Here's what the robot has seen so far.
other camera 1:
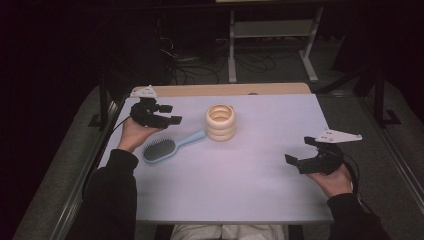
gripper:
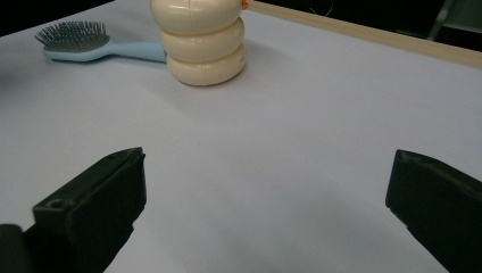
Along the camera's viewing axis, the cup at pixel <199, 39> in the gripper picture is 0.261 m out.
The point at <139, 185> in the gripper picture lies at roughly 0.081 m from the camera.
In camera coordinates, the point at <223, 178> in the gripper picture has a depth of 0.214 m.
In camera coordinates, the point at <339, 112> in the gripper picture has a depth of 0.258 m.
